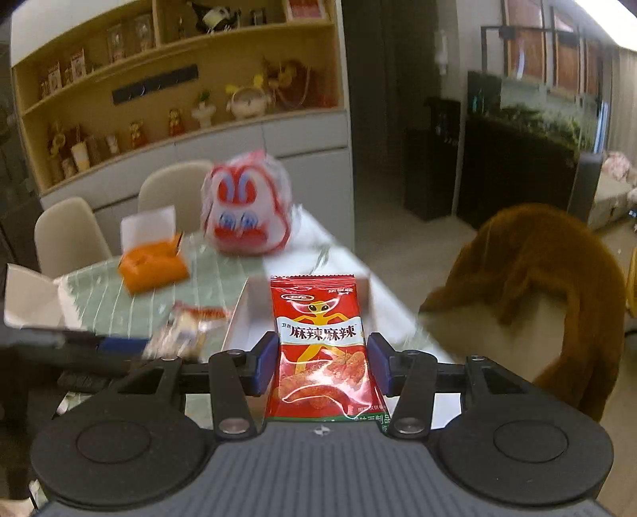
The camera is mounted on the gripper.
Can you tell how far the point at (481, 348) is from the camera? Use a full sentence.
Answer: In this image, the depth of the point at (481, 348) is roughly 0.637 m.
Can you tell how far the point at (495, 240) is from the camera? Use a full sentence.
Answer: In this image, the depth of the point at (495, 240) is roughly 0.597 m.
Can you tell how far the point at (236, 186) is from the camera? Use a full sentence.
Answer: In this image, the depth of the point at (236, 186) is roughly 0.569 m.
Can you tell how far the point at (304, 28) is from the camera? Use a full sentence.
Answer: In this image, the depth of the point at (304, 28) is roughly 1.201 m.
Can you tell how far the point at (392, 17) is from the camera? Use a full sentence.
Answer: In this image, the depth of the point at (392, 17) is roughly 2.050 m.
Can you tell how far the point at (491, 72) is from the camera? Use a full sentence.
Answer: In this image, the depth of the point at (491, 72) is roughly 1.599 m.
